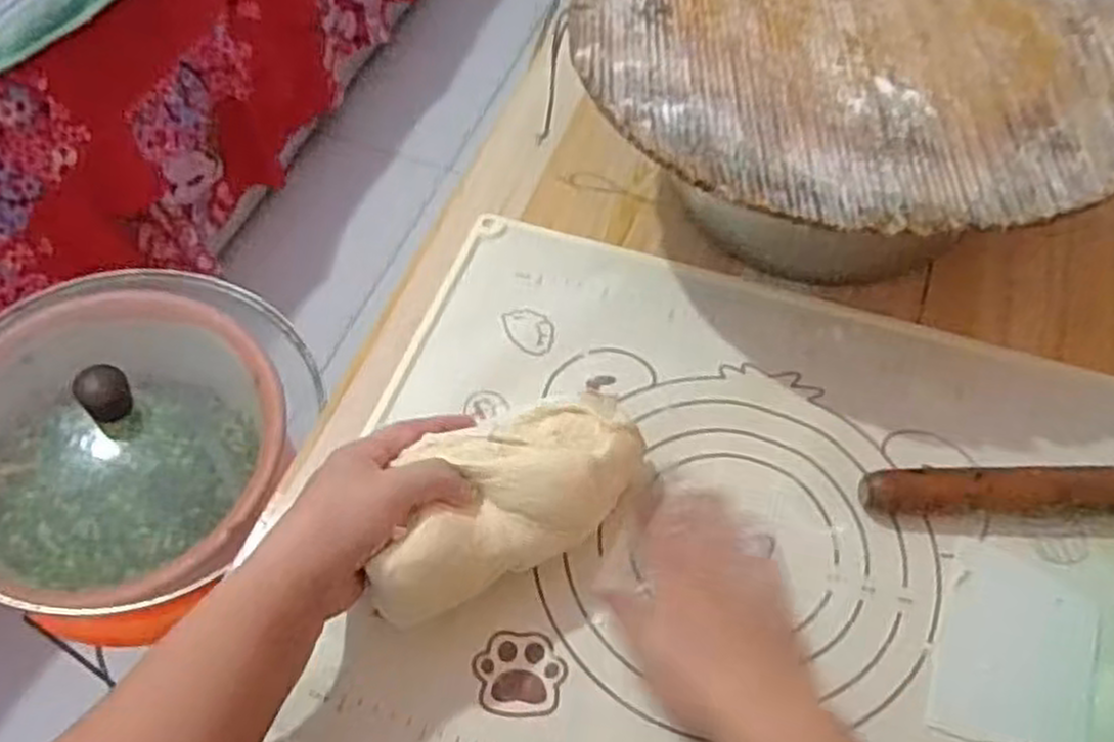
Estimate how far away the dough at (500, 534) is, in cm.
44.7
